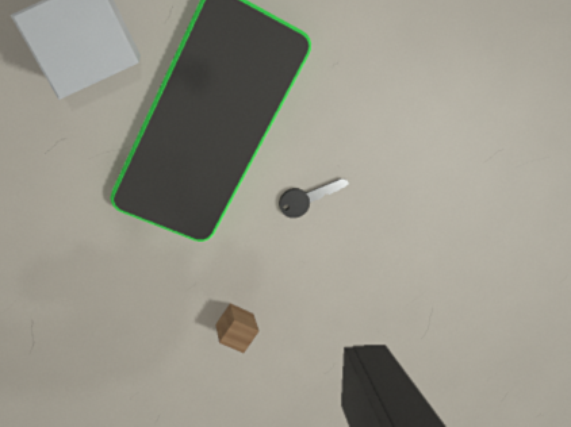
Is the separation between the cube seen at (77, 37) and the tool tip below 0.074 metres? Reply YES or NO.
NO
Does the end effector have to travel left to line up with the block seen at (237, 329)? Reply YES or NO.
NO
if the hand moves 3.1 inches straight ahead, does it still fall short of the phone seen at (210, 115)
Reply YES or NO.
YES
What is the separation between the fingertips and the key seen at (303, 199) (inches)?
8.6 inches
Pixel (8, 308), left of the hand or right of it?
left
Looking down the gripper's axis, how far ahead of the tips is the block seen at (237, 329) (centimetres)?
19.5 centimetres
